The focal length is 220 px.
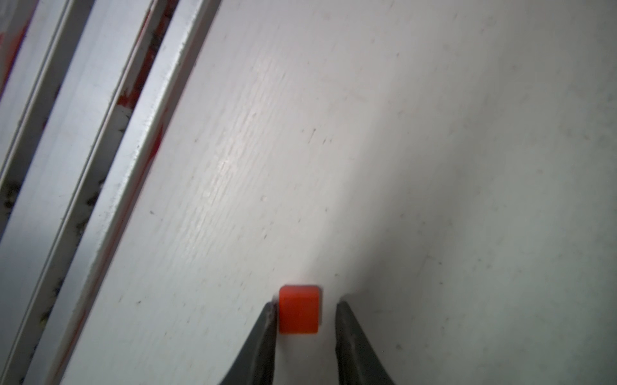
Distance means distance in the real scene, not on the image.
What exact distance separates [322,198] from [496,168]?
0.080 meters

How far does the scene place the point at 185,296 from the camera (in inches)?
3.80

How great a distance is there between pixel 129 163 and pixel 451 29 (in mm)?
150

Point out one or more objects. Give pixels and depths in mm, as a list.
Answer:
- rail [110,159]: 94 mm
- orange cap [299,310]: 94 mm

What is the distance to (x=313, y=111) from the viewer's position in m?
0.094

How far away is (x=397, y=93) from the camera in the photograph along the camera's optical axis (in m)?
0.095

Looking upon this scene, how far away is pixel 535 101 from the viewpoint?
97mm

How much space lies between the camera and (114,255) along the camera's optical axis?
0.095 meters

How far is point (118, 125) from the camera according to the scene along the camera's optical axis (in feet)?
0.305

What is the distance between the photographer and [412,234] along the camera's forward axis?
3.88 inches

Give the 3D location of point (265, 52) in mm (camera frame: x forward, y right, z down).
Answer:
(93, -18, -55)

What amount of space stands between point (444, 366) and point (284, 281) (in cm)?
8.5

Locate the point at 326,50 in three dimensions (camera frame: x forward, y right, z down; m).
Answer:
(0.093, 0.008, -0.056)

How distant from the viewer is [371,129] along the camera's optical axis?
0.095 m

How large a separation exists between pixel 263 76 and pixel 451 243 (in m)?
0.109
